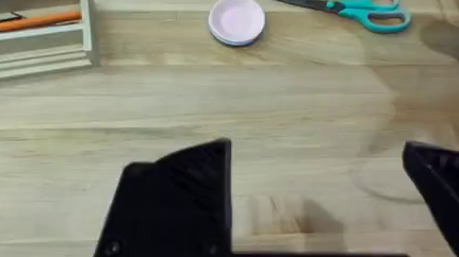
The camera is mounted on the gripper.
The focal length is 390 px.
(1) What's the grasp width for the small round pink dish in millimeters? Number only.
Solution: 82
